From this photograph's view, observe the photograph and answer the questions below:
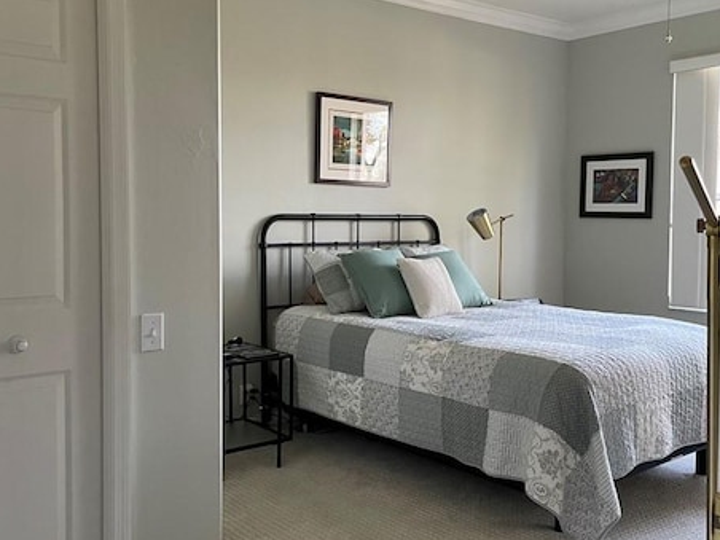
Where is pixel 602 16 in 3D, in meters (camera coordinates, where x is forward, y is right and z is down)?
(5.88, 1.94, -2.04)

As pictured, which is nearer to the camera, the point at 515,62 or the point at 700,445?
the point at 700,445

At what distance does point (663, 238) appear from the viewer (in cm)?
568

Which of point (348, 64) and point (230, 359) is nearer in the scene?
point (230, 359)

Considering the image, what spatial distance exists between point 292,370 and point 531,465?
1652 millimetres

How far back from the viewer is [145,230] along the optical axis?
228 centimetres

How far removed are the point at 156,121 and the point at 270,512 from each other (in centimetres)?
189

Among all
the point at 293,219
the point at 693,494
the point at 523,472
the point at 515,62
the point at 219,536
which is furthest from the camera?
the point at 515,62

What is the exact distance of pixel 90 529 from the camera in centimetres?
227

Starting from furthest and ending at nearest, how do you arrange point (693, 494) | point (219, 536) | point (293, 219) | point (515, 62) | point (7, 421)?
1. point (515, 62)
2. point (293, 219)
3. point (693, 494)
4. point (219, 536)
5. point (7, 421)

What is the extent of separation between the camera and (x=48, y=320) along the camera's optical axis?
7.04 ft

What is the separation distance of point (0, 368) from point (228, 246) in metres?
2.32

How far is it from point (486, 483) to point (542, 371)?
3.04ft

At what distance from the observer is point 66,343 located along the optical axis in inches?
86.1

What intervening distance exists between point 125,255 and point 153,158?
33 centimetres

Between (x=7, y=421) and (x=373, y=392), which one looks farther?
(x=373, y=392)

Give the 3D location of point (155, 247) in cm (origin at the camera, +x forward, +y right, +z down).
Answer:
(231, -67, -7)

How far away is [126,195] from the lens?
2.21 meters

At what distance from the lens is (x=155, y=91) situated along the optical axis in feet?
7.45

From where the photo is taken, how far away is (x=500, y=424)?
314 cm

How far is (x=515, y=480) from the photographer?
3.11 meters

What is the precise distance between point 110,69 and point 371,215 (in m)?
3.04

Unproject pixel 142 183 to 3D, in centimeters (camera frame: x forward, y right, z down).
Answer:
(226, -69, -27)
